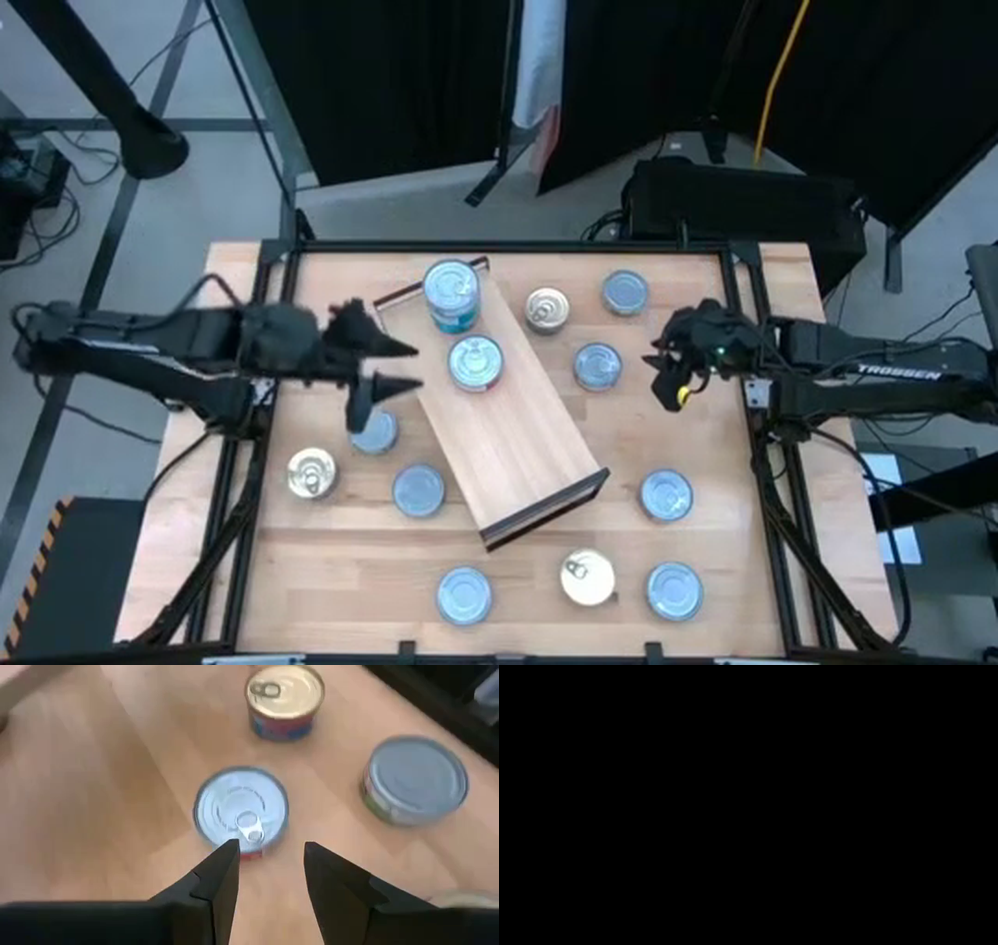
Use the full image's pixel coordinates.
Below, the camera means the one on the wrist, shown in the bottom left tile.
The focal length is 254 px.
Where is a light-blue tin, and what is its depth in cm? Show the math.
Pixel: (242, 809)
Endpoints: (193, 811), (287, 811)
Size in the image = 287 - 193 = 94 px
Physical size ≈ 8.2 cm
Depth = focal length * physical size / size in the image = 254 * 8.2 / 94 = 22.2 cm
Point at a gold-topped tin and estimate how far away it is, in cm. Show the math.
Pixel: (284, 697)
Endpoints: (247, 703), (321, 703)
Size in the image = 321 - 247 = 74 px
Physical size ≈ 7.5 cm
Depth = focal length * physical size / size in the image = 254 * 7.5 / 74 = 25.7 cm
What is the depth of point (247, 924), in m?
0.210
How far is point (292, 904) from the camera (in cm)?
21.5
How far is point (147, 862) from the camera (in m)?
0.237
